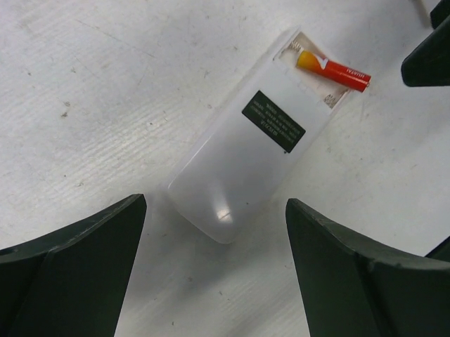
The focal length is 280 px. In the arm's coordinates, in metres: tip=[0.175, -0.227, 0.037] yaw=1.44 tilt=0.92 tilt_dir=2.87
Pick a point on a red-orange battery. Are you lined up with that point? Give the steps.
Red-orange battery: at (341, 74)
Spot straight below the gripper: (213, 202)
Error right in the image: about 0.074 m
Error up in the image: about 0.076 m
Image right, in the arm's axes = (cos(yaw), sin(yaw)) = (cos(1.44), sin(1.44)) = (0.130, 0.991)
Image up, in the arm's axes = (-sin(yaw), cos(yaw)) = (-0.991, 0.130)
Move = error right * image right + error up * image up = 0.074 * (0.130, 0.991) + 0.076 * (-0.991, 0.130) = (-0.066, 0.083) m
Goal = tip + move = (0.175, -0.227) + (-0.066, 0.083) = (0.109, -0.144) m
Length of the move = sqrt((-0.066)^2 + 0.083^2) = 0.106 m
Lined up (within 0.02 m)? 0.106 >= 0.02, so no
